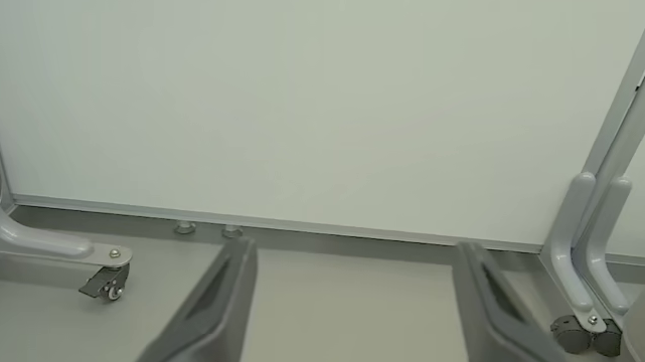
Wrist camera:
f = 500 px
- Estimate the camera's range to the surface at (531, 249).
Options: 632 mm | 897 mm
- 897 mm
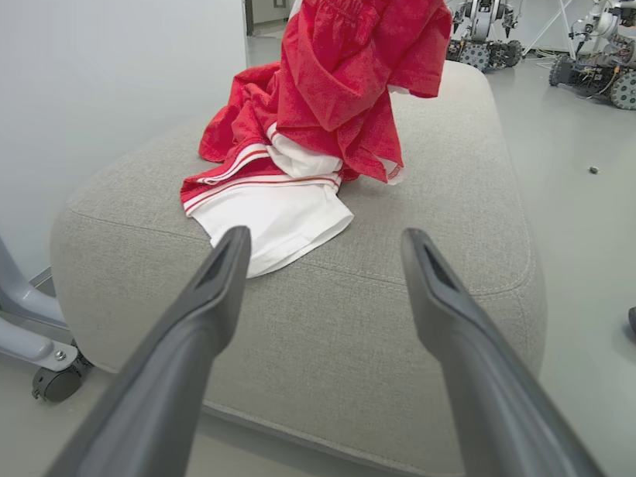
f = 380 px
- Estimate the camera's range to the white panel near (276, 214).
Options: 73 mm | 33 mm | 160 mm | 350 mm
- 350 mm
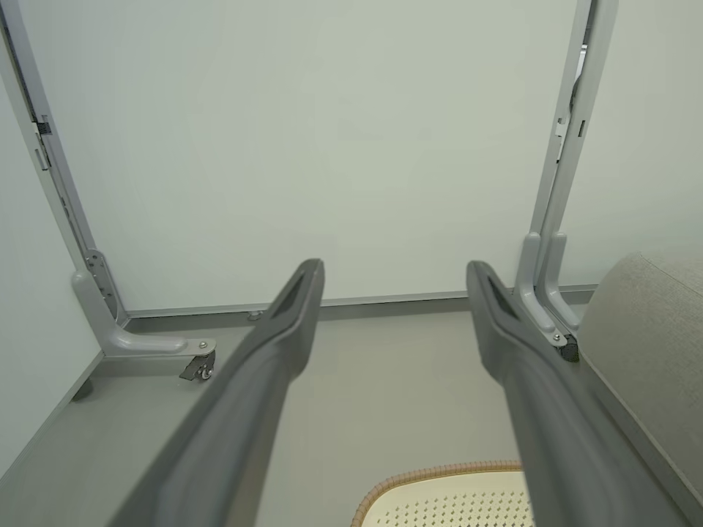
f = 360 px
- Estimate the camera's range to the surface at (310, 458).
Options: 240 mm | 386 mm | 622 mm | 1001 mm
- 622 mm
